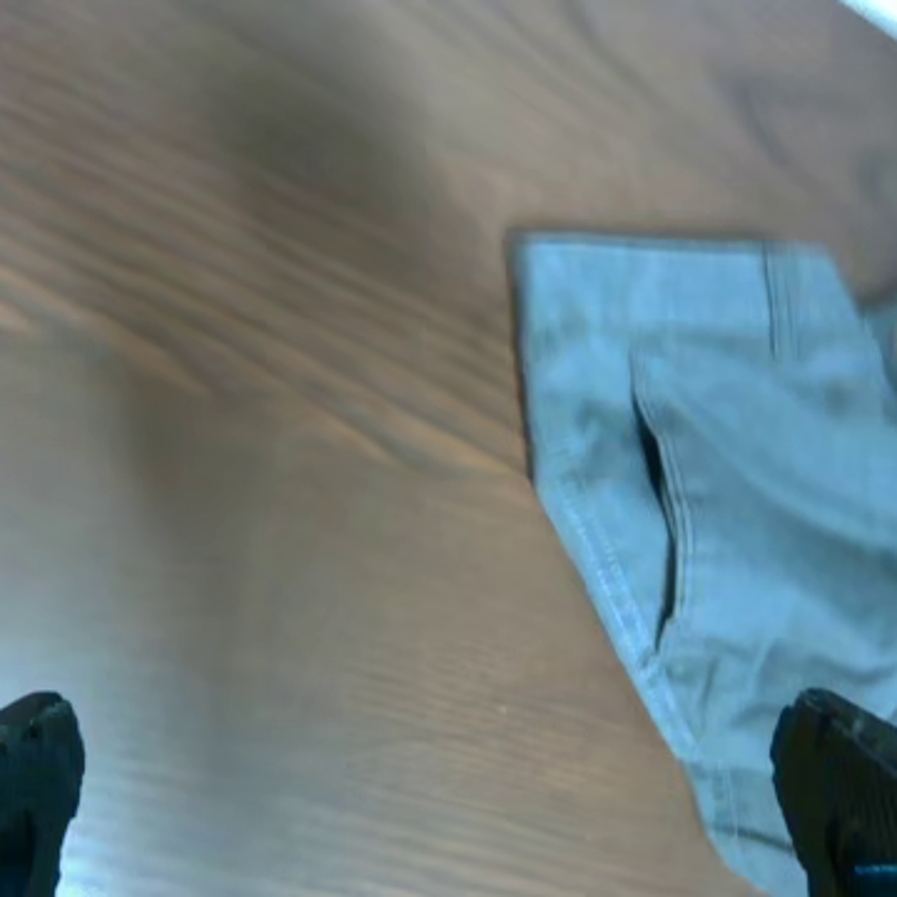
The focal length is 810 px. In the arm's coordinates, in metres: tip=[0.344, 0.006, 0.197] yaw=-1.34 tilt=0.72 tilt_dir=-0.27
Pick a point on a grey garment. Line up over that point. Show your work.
Grey garment: pixel (801, 559)
Where the gripper would land: (195, 629)
Gap right in the picture ≈ 0.271 m
Gap up in the picture ≈ 0.029 m
Picture right, in the arm's axes = (cos(yaw), sin(yaw)) = (cos(-1.34), sin(-1.34)) = (0.229, -0.973)
Picture up, in the arm's axes = (-sin(yaw), cos(yaw)) = (0.973, 0.229)
Move = gap right × picture right + gap up × picture up = 0.271 × (0.229, -0.973) + 0.029 × (0.973, 0.229) = (0.090, -0.257) m
Target = tip + move = (0.344, 0.006) + (0.090, -0.257) = (0.434, -0.251) m
Distance to move = √(0.090² + (-0.257)²) = 0.272 m
Lined up before the move (within 0.02 m)? 0.272 ≥ 0.02, so no
